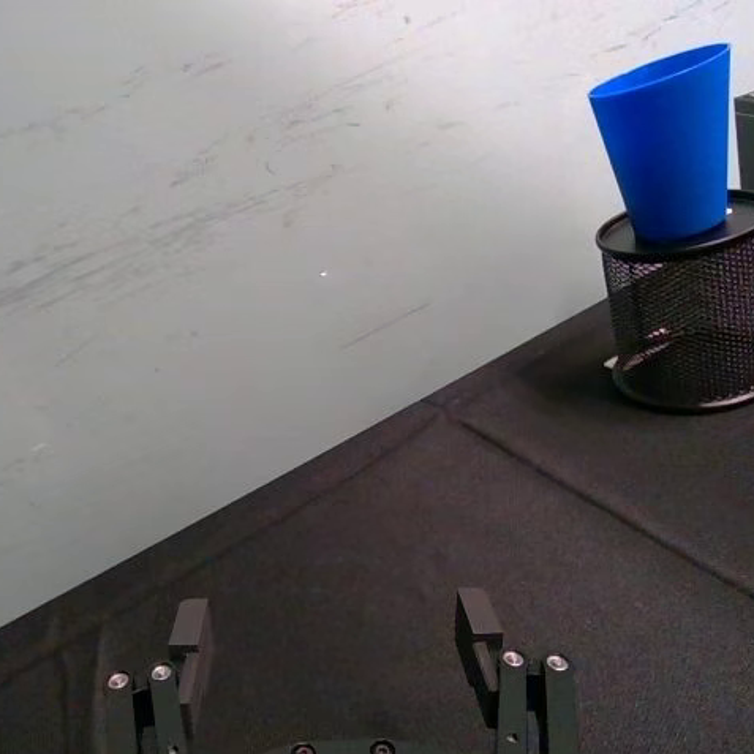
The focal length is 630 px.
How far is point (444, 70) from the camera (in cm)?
67.1
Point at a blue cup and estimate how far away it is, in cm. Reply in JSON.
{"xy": [663, 111], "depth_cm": 29.1}
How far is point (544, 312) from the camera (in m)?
0.81
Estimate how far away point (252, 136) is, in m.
0.63
